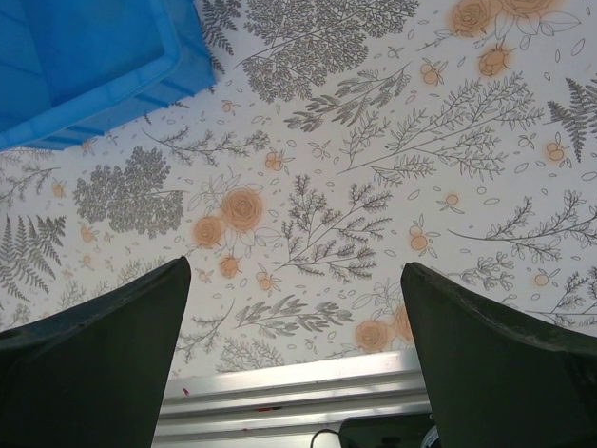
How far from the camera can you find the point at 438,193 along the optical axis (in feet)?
0.97

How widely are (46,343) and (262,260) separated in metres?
0.27

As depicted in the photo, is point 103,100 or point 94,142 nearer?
point 103,100

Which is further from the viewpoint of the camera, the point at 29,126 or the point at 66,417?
the point at 29,126

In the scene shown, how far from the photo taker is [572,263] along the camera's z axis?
276mm

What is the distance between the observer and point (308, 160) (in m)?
0.32

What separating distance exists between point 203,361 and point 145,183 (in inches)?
7.25

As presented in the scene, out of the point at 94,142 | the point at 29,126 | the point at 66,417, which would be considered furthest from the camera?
the point at 94,142

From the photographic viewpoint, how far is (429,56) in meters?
0.29

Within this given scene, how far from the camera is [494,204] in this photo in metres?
0.29

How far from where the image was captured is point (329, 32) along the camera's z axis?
1.008ft

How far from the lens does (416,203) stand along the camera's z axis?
0.30 meters

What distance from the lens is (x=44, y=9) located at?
374 millimetres

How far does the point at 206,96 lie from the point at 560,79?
28.4cm

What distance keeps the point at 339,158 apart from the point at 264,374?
21.0 centimetres

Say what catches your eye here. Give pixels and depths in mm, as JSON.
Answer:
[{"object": "aluminium rail", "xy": [297, 389], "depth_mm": 343}, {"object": "bin", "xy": [87, 61], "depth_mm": 365}]

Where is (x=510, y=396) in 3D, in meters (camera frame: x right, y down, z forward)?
(0.042, 0.034, 0.073)

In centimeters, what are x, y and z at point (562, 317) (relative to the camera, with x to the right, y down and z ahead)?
(20.0, 7.1, 28.1)
